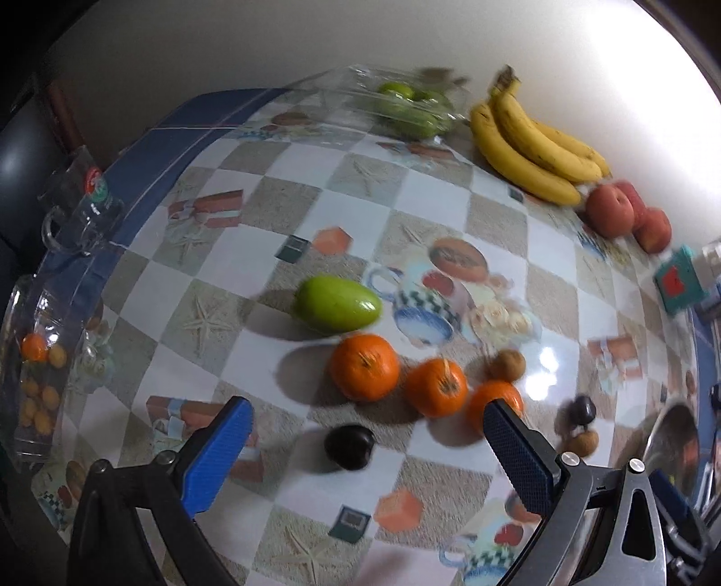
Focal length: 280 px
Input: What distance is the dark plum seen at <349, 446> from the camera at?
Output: 5.5 in
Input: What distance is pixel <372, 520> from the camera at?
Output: 5.5 in
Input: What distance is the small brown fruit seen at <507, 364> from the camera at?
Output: 6.5 in
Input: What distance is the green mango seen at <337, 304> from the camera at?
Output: 6.3 in
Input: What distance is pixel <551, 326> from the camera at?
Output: 7.8 in
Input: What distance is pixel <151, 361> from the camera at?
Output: 6.6 in
